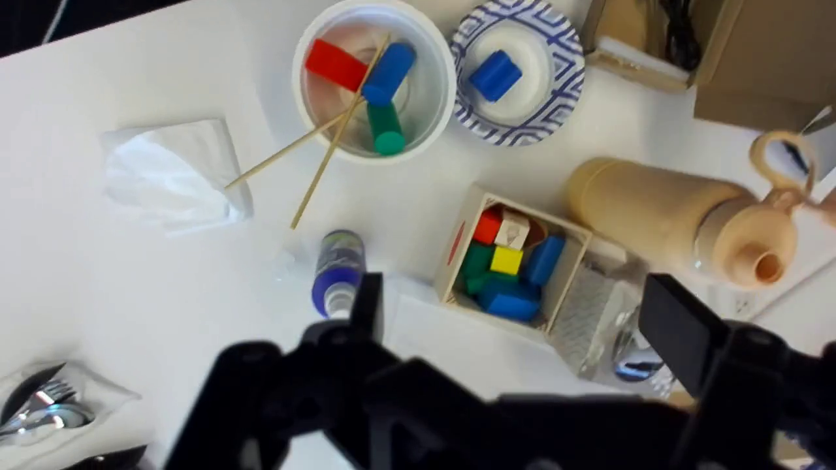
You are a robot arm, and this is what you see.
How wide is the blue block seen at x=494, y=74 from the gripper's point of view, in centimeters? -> 4.5 cm
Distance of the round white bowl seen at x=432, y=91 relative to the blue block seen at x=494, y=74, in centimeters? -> 6.9 cm
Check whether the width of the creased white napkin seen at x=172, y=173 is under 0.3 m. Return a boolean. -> true
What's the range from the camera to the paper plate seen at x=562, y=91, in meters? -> 0.520 m
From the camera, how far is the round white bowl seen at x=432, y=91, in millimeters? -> 490 mm
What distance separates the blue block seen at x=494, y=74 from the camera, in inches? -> 19.6 in
